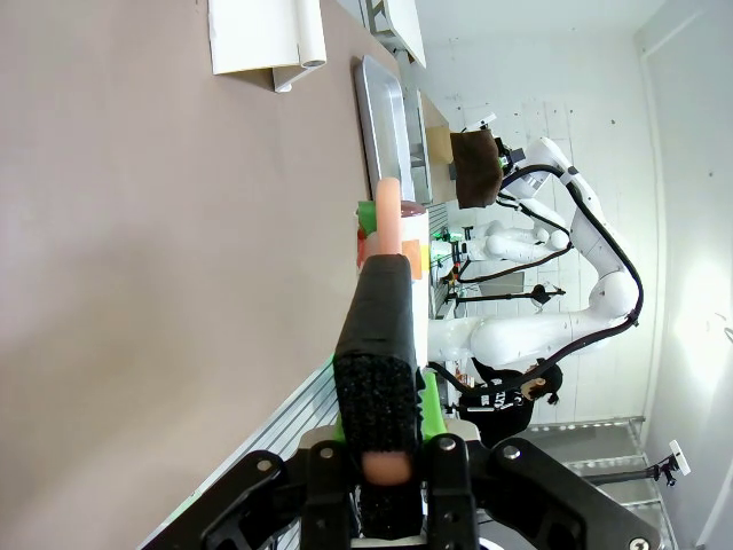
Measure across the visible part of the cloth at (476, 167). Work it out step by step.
Actual size ~ 9.2 cm
Edge pixels: (454, 170), (500, 165)
Apparent size = sqrt((500 - 454)**2 + (170 - 165)**2) = 46 px
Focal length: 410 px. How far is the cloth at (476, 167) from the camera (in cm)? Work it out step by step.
Depth = focal length * actual size / apparent size = 410 * 9.2 / 46 = 82.0 cm
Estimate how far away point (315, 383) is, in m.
0.52
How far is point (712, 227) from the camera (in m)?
2.47
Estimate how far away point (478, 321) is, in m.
1.05
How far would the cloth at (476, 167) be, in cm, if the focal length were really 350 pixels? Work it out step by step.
Depth = focal length * actual size / apparent size = 350 * 9.2 / 46 = 70.0 cm
